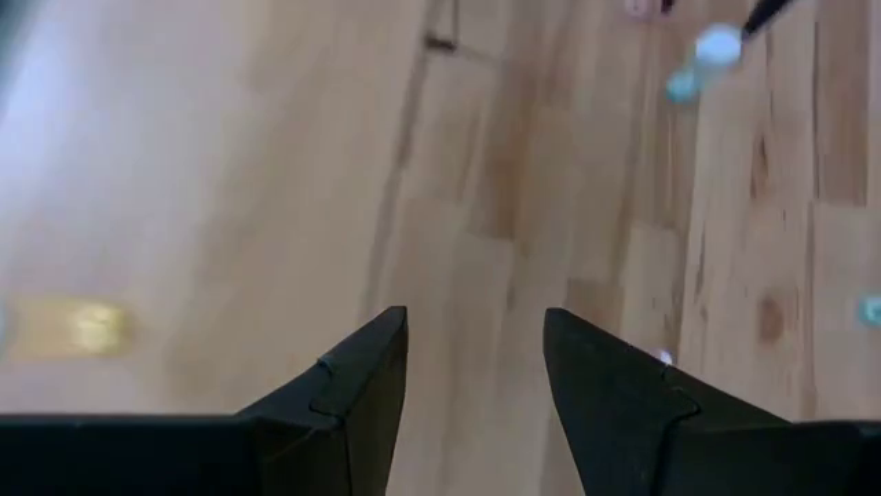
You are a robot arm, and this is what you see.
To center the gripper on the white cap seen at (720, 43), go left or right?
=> Right.
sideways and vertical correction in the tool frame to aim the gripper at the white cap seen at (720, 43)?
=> Right by 18.0 cm / up by 8.7 cm.
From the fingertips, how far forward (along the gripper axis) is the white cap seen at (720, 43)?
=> Approx. 23.9 cm.
